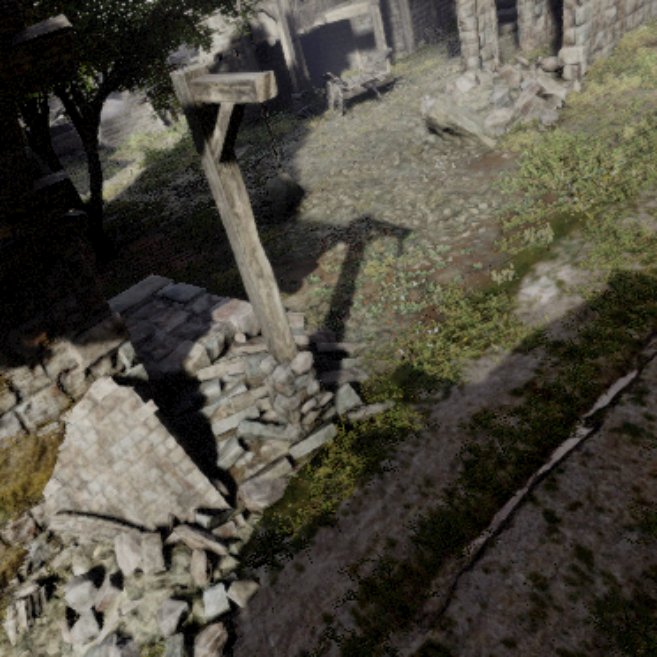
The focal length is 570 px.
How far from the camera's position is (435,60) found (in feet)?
69.6

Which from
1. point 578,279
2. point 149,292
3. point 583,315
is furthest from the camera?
point 149,292

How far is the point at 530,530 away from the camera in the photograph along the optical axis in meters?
5.79

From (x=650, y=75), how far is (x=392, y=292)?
8.06 m

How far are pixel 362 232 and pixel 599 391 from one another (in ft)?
21.1

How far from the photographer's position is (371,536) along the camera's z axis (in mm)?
6200

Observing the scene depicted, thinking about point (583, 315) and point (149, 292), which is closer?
point (583, 315)

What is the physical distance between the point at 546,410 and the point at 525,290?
2476 millimetres

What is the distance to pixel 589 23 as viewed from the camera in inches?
553

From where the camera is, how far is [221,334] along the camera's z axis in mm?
8855

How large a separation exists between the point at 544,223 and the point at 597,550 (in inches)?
249

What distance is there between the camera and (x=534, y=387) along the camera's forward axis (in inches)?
285

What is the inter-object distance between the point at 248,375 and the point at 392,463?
2546 mm

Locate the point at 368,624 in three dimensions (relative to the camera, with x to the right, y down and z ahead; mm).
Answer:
(365, 2863, 5480)

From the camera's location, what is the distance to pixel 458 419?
716cm

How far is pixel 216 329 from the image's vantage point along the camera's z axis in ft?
29.4

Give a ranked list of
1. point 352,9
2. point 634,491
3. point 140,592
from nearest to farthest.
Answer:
1. point 634,491
2. point 140,592
3. point 352,9

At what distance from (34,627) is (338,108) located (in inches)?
740

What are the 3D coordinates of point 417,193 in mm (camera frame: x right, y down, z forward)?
(1932, -3001, 12755)

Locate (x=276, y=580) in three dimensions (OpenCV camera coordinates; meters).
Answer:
(-0.58, 2.72, 6.06)

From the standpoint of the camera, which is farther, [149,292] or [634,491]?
[149,292]

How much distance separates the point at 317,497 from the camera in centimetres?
683

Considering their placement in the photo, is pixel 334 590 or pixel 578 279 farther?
pixel 578 279
